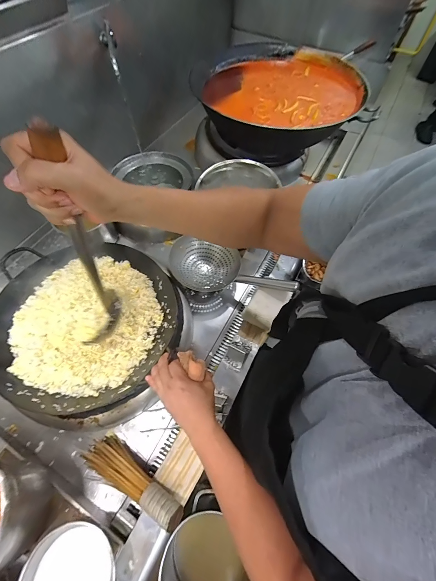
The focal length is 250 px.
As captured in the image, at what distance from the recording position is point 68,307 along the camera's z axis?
2.218ft

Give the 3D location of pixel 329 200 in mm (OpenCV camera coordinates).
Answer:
(129, -103, 289)

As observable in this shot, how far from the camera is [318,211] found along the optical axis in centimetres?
29.1

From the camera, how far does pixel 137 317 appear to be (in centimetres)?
68.2

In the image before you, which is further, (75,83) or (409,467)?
(75,83)

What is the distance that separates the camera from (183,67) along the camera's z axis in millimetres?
1134

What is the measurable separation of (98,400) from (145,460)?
0.250 metres

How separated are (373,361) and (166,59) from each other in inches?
57.18

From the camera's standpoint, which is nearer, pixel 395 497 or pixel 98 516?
pixel 395 497

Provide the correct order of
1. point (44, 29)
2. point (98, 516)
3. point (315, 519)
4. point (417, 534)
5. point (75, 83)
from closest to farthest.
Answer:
point (417, 534), point (315, 519), point (98, 516), point (44, 29), point (75, 83)

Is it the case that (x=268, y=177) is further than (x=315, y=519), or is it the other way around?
(x=268, y=177)

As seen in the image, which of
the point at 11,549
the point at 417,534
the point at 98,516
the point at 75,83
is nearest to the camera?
the point at 417,534

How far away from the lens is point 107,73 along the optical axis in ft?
3.085

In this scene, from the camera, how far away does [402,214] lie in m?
0.212

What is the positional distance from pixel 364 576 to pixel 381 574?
15 mm

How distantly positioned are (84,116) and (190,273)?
0.766 m

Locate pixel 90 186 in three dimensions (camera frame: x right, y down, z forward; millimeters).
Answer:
(-126, -103, 249)

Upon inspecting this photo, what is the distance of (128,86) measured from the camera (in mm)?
1230

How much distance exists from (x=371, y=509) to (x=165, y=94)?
161.0 cm

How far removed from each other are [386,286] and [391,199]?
0.281 feet

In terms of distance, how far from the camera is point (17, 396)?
1.741 feet

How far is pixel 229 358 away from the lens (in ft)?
2.337

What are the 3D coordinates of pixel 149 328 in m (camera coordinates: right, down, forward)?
(-0.183, 0.102, 0.672)
